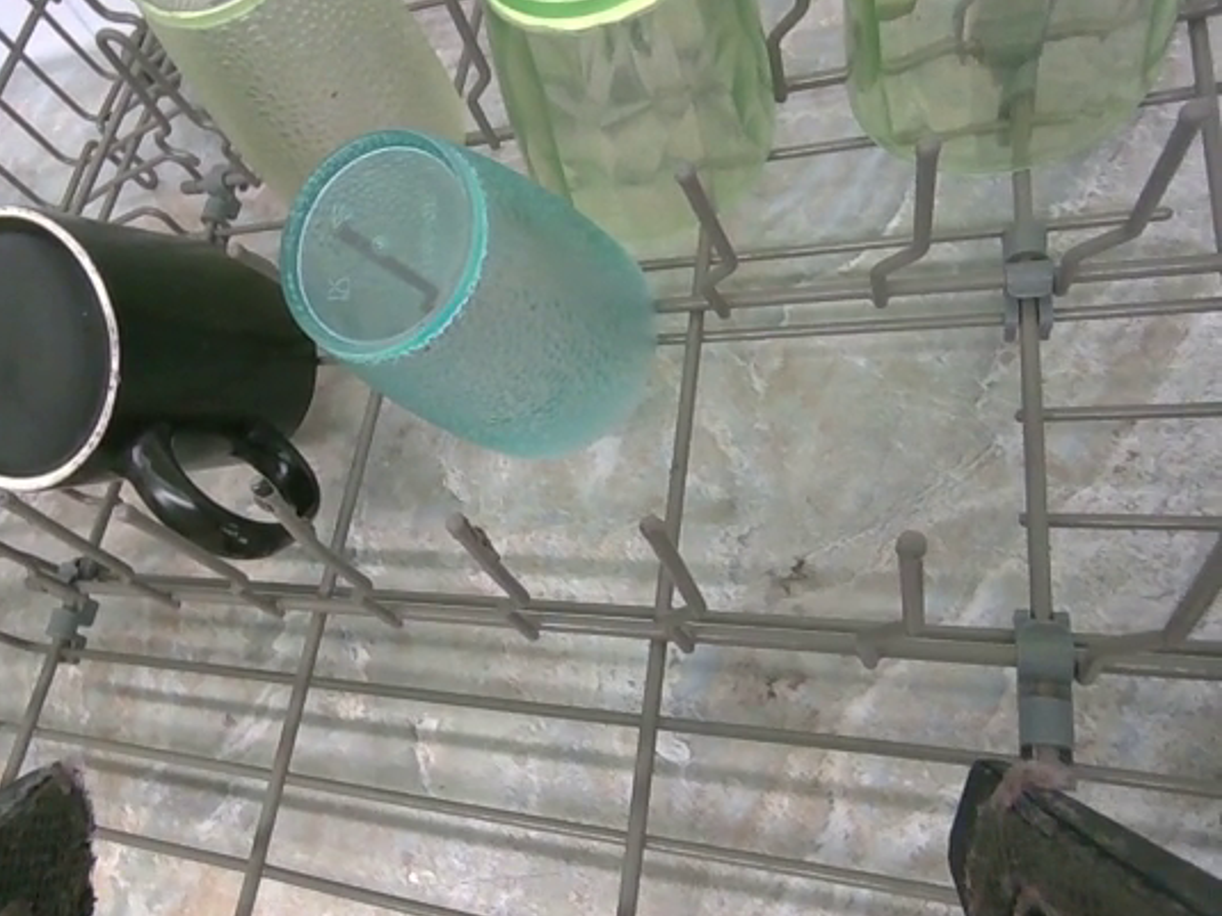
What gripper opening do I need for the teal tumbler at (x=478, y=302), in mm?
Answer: ~62 millimetres.
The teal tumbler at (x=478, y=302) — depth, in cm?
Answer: ~19.6 centimetres.
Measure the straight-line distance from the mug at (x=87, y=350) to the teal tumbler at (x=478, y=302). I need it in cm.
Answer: ~11.9 centimetres.
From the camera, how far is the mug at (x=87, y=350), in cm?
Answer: ~24.4 centimetres.
